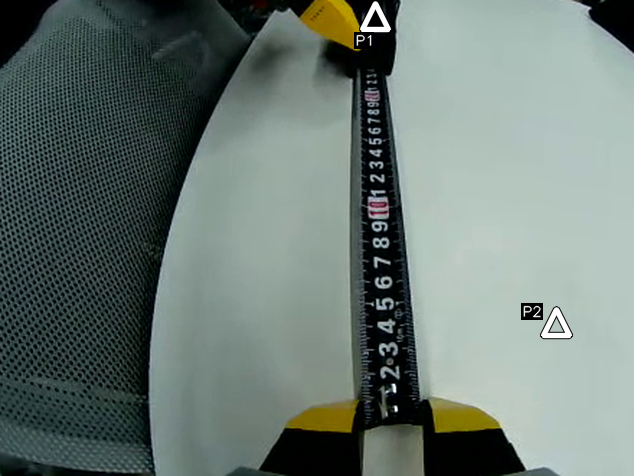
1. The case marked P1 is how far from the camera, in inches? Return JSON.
{"result_in": 7.1}
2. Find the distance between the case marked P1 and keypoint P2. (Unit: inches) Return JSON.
{"result_in": 9.2}
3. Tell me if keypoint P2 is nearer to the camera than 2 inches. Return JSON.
{"result": false}
